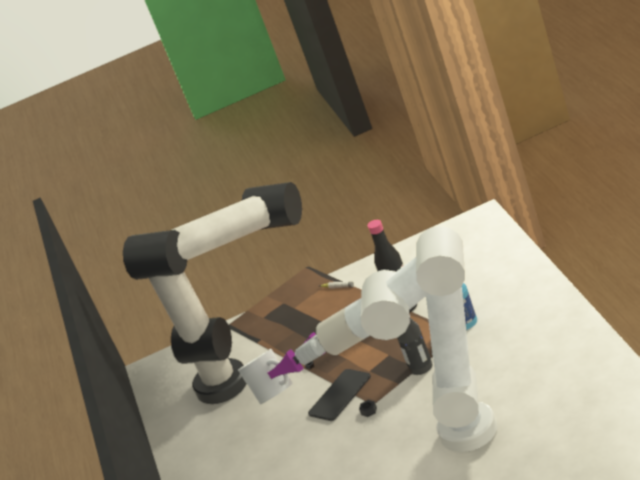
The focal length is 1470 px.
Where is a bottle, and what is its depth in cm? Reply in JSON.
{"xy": [415, 349], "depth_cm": 304.1}
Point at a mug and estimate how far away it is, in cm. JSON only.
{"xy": [262, 379], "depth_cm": 279.2}
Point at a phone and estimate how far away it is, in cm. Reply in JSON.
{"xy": [339, 395], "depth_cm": 309.3}
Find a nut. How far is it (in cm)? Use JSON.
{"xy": [368, 408], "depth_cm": 301.3}
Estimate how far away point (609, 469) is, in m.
2.668
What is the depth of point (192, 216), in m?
5.880
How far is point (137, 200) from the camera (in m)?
6.151
